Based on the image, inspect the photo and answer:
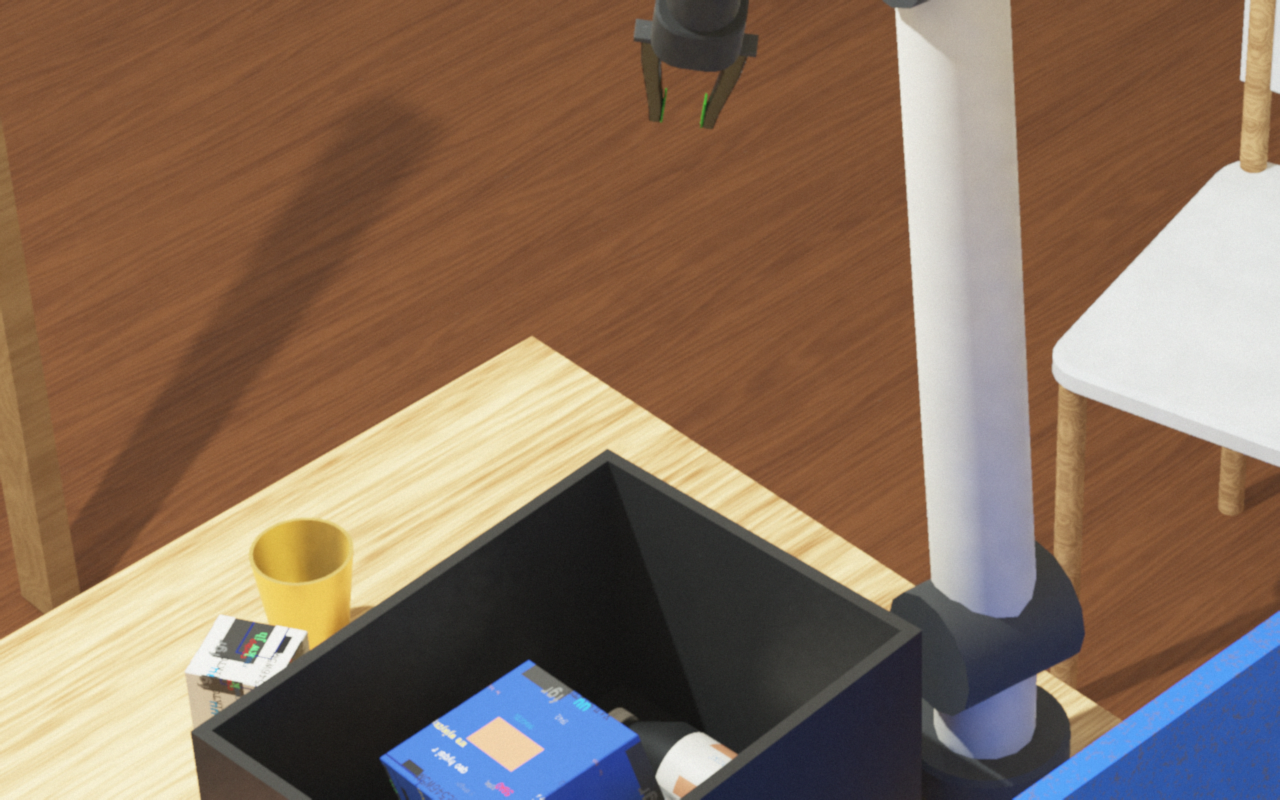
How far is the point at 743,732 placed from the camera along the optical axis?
9.694 feet

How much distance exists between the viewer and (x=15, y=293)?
4.131 meters

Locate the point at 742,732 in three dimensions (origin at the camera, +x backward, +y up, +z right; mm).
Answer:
(-2956, -243, 75)

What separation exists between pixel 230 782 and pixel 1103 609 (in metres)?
1.821

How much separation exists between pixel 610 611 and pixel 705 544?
149 millimetres

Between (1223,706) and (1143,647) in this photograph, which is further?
(1143,647)

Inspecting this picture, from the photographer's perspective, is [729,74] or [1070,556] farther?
[1070,556]

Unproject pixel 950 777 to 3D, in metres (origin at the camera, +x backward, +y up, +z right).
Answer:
(-2.906, -0.272, 0.223)

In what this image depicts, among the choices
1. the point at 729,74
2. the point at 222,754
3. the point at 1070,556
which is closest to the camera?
the point at 222,754

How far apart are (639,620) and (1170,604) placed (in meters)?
1.480

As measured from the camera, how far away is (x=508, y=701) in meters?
2.727

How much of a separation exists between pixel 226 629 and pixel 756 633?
15.05 inches

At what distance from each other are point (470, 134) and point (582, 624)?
2195mm

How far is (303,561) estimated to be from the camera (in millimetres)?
3088

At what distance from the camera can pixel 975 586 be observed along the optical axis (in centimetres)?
282.3

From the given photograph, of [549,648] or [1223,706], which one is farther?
[549,648]

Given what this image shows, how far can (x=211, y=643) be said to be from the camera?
2.899 metres

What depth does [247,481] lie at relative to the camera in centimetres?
457.5

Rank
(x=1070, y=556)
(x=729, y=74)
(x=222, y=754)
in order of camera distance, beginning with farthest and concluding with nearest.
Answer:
(x=1070, y=556), (x=729, y=74), (x=222, y=754)

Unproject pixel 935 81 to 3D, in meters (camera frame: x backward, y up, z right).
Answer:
(-2.602, 0.205, 0.190)

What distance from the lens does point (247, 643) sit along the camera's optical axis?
289.7cm

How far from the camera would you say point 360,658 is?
109.86 inches

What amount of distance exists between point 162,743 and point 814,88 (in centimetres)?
230.8
